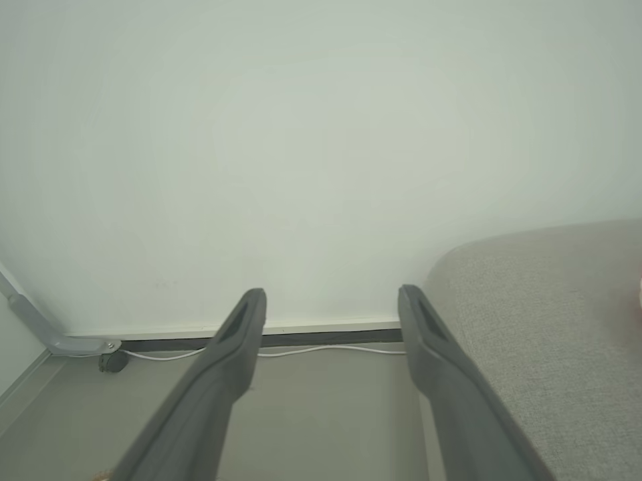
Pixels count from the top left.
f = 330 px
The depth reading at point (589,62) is 44.3 cm.
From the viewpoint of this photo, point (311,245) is 66.3 cm away.
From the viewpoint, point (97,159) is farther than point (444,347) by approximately 53.8 cm.
